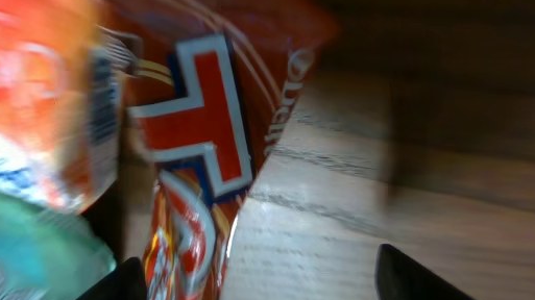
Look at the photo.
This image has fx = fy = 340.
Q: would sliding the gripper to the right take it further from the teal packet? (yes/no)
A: Yes.
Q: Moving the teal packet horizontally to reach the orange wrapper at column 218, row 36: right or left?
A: Right.
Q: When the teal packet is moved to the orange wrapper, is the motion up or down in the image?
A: Up.
